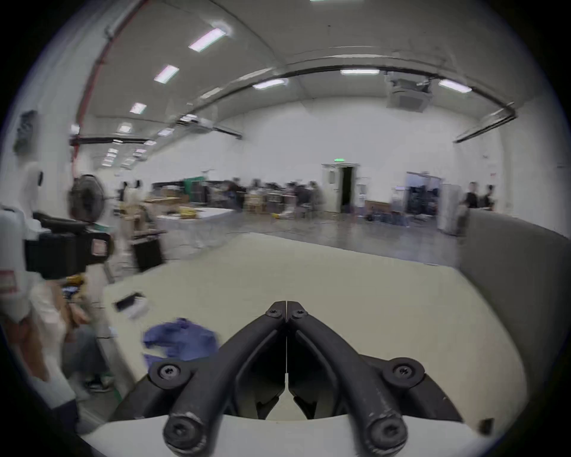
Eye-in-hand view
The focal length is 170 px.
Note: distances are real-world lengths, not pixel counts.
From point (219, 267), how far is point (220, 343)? Around 0.56 metres.
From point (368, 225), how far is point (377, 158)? Around 2.93 metres.
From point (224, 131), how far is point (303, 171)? Around 4.40 metres.
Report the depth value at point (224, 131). Around 7.08 metres.
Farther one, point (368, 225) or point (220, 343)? Point (368, 225).
